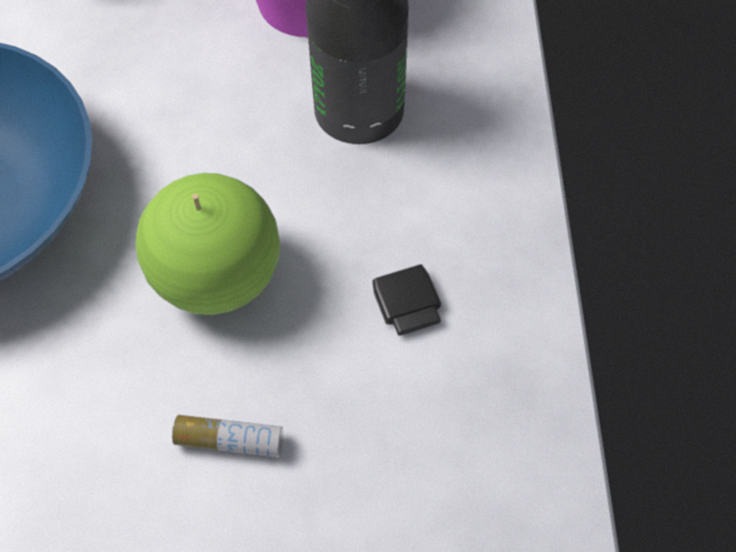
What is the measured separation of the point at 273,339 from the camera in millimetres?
496

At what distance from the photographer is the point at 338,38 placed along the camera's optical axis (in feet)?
1.58

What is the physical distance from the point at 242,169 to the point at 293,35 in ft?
0.33

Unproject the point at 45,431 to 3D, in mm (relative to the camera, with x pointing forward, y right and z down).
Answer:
(473, -153, 74)

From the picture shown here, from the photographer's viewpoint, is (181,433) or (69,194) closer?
(181,433)

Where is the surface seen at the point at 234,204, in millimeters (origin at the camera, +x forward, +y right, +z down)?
(461, -62, -33)

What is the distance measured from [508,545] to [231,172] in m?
0.24

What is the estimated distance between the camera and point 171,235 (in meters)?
0.45

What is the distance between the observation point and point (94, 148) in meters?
0.55

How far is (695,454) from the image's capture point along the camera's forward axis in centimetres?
129.9

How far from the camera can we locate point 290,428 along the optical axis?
47.3 centimetres

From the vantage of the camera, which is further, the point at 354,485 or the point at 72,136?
the point at 72,136

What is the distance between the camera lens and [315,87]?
53.2cm

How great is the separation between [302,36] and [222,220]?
0.18 meters

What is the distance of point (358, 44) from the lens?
0.48 m

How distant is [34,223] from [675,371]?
3.401ft

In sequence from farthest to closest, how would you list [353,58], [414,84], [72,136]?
[414,84] > [72,136] > [353,58]
